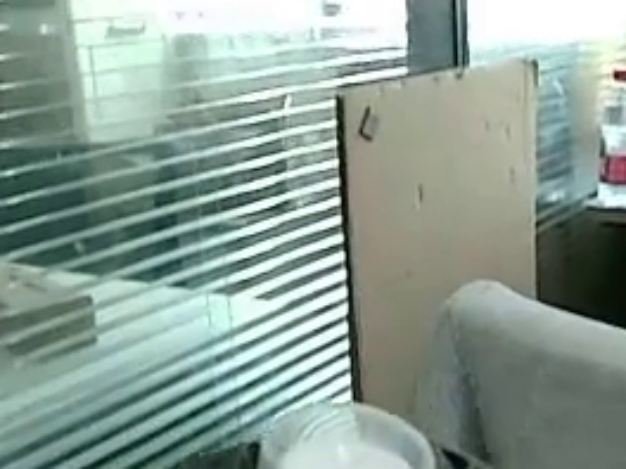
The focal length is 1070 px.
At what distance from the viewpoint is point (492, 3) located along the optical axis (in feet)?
4.733

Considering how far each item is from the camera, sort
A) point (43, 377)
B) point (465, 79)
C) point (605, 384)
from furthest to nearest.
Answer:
1. point (465, 79)
2. point (43, 377)
3. point (605, 384)

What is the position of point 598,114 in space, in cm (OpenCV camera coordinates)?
(44.5, -18.7, 165.7)

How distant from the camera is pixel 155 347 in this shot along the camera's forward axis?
3.469 ft

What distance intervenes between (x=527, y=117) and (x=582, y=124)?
271 mm

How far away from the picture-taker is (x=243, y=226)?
1.135 m

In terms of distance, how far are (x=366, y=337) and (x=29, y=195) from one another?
1.338 feet

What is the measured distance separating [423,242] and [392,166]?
0.110 metres

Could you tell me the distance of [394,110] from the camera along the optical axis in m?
1.168

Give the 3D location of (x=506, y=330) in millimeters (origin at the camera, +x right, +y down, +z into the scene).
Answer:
(103, 51, 562)

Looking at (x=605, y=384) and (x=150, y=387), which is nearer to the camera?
(x=605, y=384)

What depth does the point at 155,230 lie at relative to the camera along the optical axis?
3.431 feet

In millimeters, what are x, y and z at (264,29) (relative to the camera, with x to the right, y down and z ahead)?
(-50, -213, 1134)

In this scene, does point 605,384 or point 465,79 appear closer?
point 605,384

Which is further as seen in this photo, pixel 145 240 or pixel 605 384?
pixel 145 240

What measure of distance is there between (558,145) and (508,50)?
17.7cm

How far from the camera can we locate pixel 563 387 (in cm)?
53.1

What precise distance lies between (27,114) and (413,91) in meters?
0.446

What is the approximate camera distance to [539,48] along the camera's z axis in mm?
1542

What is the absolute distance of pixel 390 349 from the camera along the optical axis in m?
1.208

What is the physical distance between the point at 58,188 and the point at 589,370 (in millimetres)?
577

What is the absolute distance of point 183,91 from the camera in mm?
1058

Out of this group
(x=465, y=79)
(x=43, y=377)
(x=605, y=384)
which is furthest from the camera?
(x=465, y=79)
